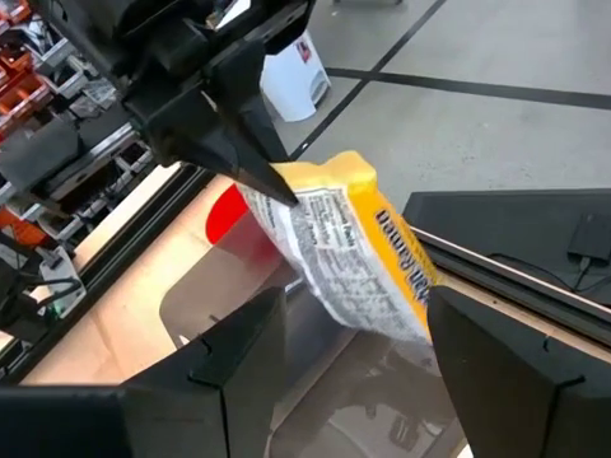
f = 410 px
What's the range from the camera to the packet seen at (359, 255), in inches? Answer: Around 7.9 inches.
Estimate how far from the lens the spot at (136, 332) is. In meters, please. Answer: Estimated at 0.534 meters.
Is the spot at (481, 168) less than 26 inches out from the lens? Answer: no
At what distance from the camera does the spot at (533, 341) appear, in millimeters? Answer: 71 millimeters, roughly.
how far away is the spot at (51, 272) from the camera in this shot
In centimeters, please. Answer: Somewhere near 68.1 centimeters.
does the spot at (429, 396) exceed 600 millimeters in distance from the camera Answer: no
